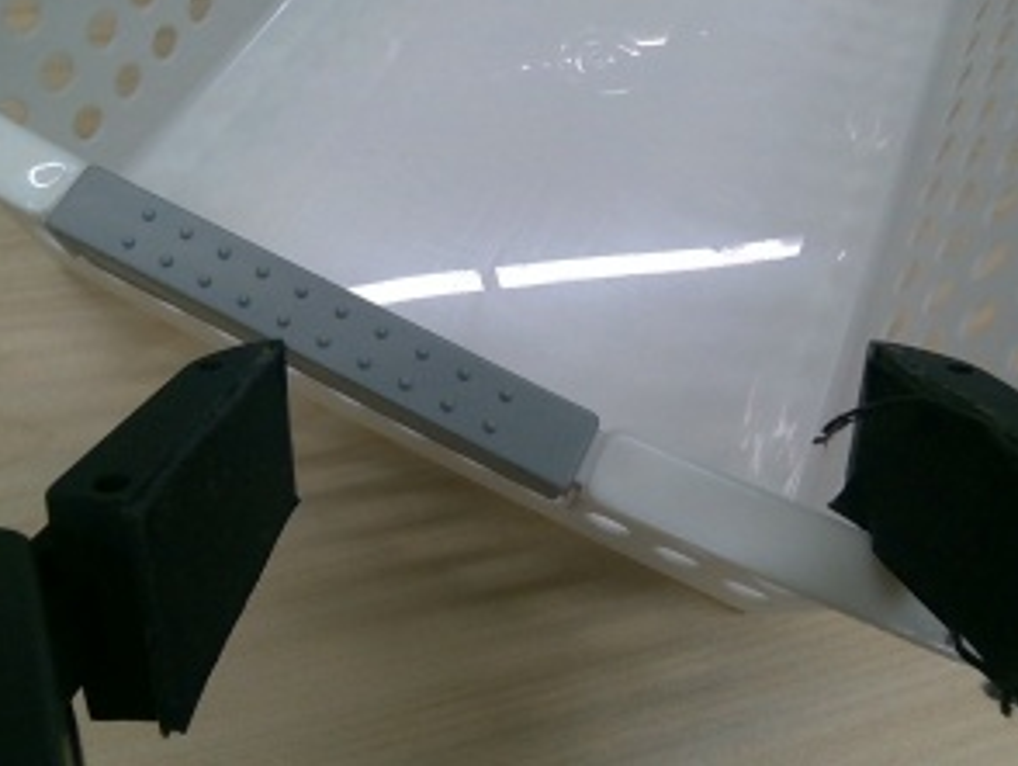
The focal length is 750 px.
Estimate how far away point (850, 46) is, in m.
0.25
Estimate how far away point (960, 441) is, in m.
0.08
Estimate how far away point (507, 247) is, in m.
0.20
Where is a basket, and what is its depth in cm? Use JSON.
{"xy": [638, 168], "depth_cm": 21.7}
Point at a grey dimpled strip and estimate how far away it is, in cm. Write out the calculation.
Pixel: (399, 369)
Edge pixels: (65, 202), (579, 459)
Size in the image = √((579 − 65)² + (459 − 202)²) = 575 px
True size ≈ 8.1 cm
Distance from the camera = focal length × true size / size in the image = 750 × 8.1 / 575 = 10.6 cm
